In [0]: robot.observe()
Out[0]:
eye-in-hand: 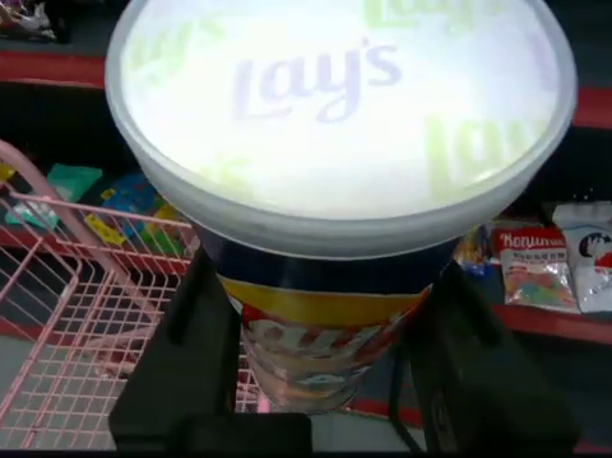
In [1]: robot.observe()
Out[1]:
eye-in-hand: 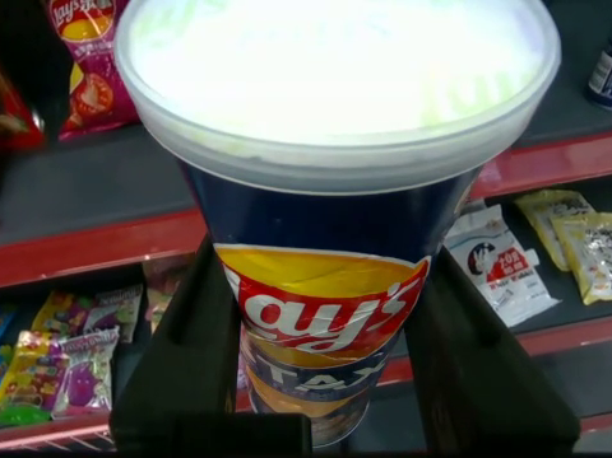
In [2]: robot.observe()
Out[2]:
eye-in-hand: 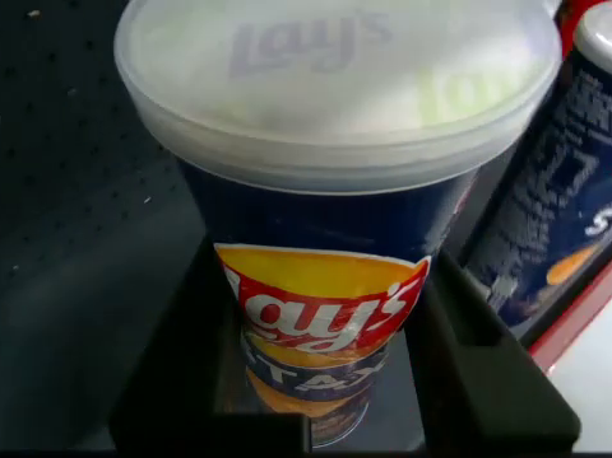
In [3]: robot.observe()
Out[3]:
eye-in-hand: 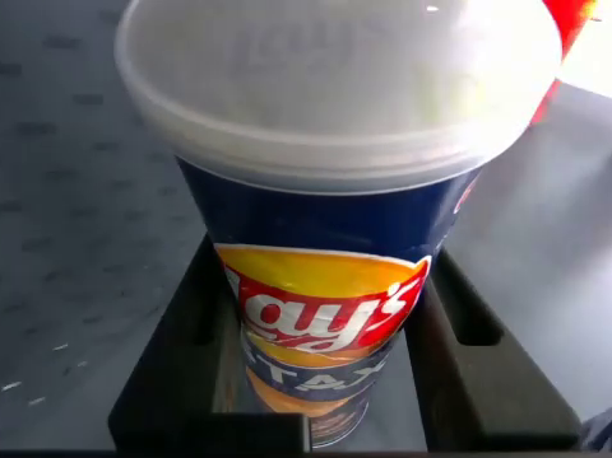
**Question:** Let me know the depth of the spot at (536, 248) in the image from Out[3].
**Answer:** Approx. 333 mm.

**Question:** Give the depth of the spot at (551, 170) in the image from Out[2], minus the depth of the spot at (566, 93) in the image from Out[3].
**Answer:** -267 mm.

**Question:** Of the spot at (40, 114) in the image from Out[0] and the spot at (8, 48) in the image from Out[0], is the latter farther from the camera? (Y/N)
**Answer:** N.

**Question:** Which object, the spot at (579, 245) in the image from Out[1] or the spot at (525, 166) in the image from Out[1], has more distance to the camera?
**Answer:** The spot at (579, 245) in the image from Out[1].

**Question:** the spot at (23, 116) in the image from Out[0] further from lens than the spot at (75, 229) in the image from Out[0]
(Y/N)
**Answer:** Y.

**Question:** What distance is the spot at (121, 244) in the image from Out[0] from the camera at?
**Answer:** Approx. 845 mm.

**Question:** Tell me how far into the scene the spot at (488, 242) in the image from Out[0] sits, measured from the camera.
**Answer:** Approx. 844 mm.

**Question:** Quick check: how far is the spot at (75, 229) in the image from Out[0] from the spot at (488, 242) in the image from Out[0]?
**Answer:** Approx. 767 mm.

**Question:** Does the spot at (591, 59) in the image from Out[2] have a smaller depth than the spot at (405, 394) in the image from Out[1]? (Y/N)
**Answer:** Y.

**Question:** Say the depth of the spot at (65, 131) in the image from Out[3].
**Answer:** Approx. 195 mm.

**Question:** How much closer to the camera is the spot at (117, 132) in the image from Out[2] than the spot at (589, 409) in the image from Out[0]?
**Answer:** 706 mm.

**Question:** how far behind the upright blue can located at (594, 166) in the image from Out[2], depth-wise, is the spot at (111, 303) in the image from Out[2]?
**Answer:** Approx. 127 mm.

